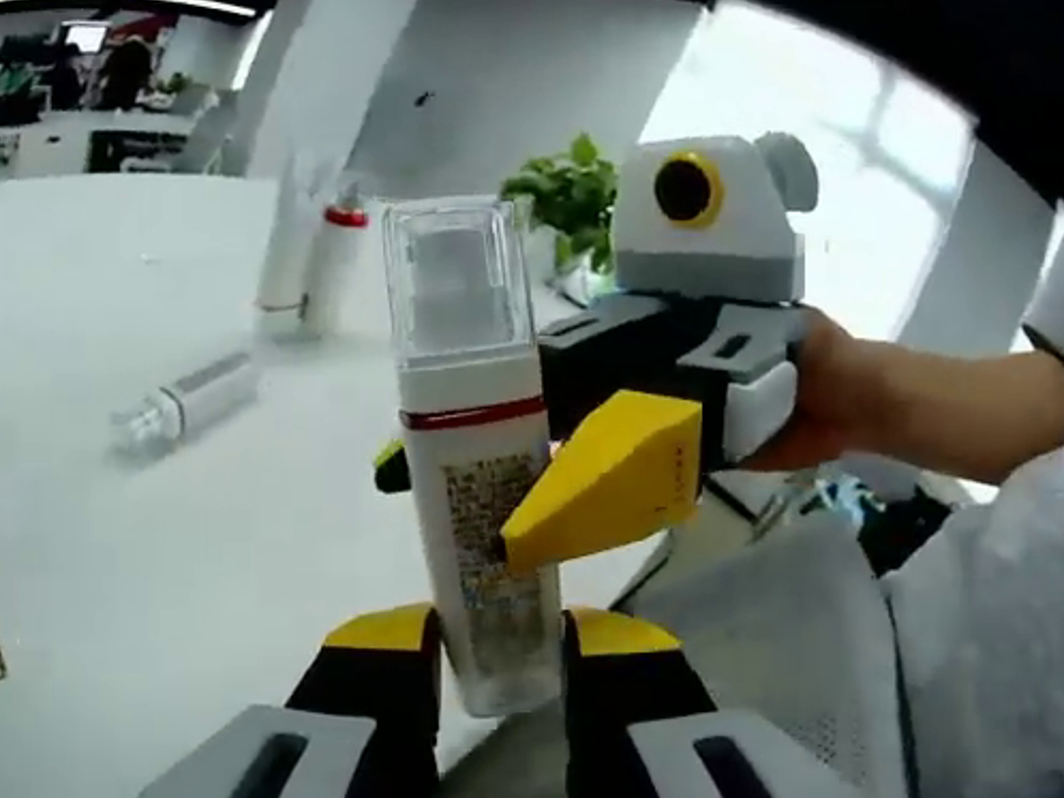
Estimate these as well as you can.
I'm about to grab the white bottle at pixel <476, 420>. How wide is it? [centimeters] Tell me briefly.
About 2.6 cm across.
